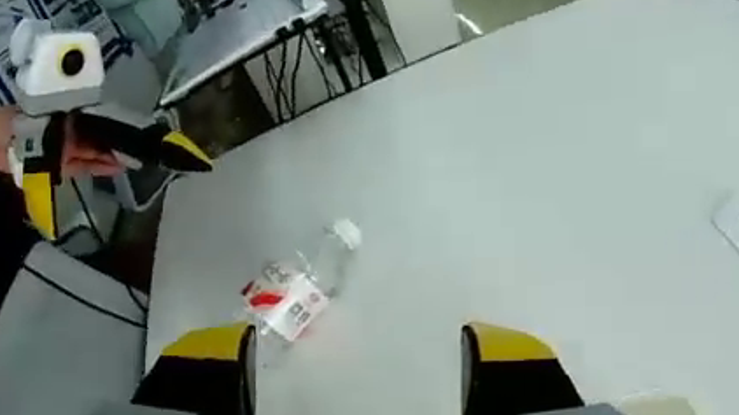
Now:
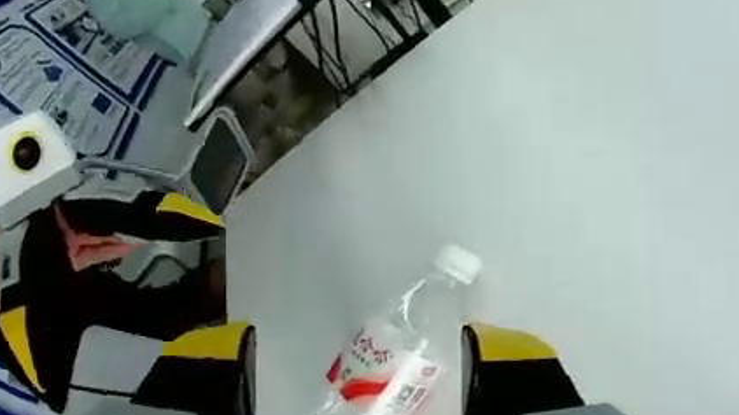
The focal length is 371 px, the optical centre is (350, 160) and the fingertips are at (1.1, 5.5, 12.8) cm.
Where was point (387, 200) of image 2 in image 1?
[304, 195]
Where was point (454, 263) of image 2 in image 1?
[343, 230]
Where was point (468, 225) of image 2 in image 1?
[365, 222]
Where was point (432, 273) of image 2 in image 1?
[326, 234]
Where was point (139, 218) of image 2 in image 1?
[141, 144]
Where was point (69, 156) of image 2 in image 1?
[100, 78]
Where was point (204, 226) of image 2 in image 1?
[199, 164]
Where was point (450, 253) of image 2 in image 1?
[342, 223]
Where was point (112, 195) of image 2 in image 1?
[125, 120]
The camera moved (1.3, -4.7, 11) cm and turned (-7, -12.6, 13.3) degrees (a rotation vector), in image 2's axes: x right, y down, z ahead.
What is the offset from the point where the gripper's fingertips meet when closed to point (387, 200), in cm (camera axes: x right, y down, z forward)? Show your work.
Same point in image 1: (304, 195)
Lens distortion: small
With the camera's turn undone = (304, 195) rotated by (7, 12.6, -13.3) degrees = (389, 150)
Disparity in y = 150 - 200 = -50 px
Pixels from centre = 150 - 160 = -10 px
Depth = (focal length · move down - pixels from centre · move ahead) / disparity = (371 · (-4.7) - (-10) · 11) / (-50) = (-1743.7 - (-110)) / (-50) = -1633.7 / (-50) = 32.7 cm
Right of the camera = (x - centre x) · depth / focal length = (387 - 350) · 32.7 / 371 = 3.3 cm
Down from the camera = (y - centre y) · depth / focal length = (200 - 160) · 32.7 / 371 = 3.5 cm
Offset = (right, down, depth) - fingertips = (3.3, 3.5, 32.7) - (1.1, 5.5, 12.8) = (2.2, -2.0, 19.9) cm
Would closing now pinch that exact spot? no
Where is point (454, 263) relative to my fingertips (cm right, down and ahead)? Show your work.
Same point in image 1: (343, 230)
Lens distortion: small
With the camera's turn undone = (343, 230) rotated by (7, 12.6, -13.3) degrees = (436, 175)
Disparity in y = 175 - 263 = -88 px
Pixels from centre = 175 - 160 = 15 px
Depth = (focal length · move down - pixels from centre · move ahead) / disparity = (371 · (-4.7) - 15 · 11) / (-88) = (-1743.7 - 165) / (-88) = -1908.7 / (-88) = 21.7 cm
Right of the camera ≈ 6.4 cm
Down from the camera ≈ 6.4 cm
Offset = (right, down, depth) - fingertips = (6.4, 6.4, 21.7) - (1.1, 5.5, 12.8) = (5.3, 0.9, 8.9) cm
Would closing now pinch that exact spot? no
